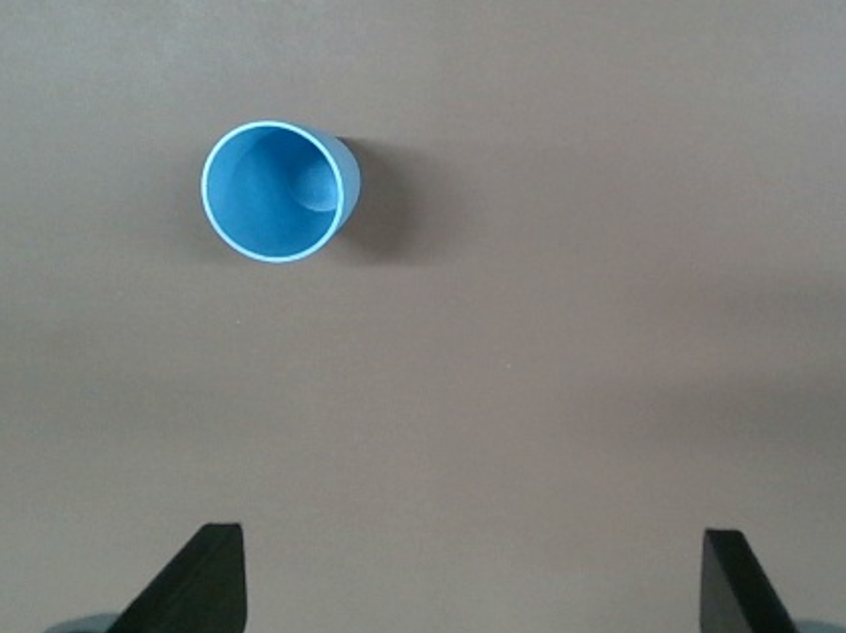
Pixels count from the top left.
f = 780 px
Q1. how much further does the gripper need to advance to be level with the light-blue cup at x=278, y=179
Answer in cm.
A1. 36.8 cm.

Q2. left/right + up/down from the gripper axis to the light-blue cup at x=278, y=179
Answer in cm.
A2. Left 15.5 cm, up 7.3 cm.

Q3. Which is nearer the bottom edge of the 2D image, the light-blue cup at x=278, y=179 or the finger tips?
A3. The finger tips.

